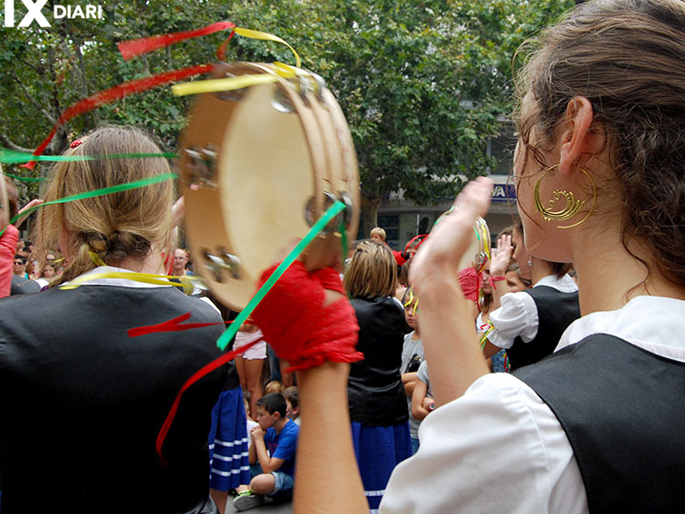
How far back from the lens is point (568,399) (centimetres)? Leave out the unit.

55.6

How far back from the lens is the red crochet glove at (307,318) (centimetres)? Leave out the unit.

65.3

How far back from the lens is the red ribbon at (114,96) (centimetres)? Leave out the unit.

76.4

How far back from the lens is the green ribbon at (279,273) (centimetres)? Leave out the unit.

63.1

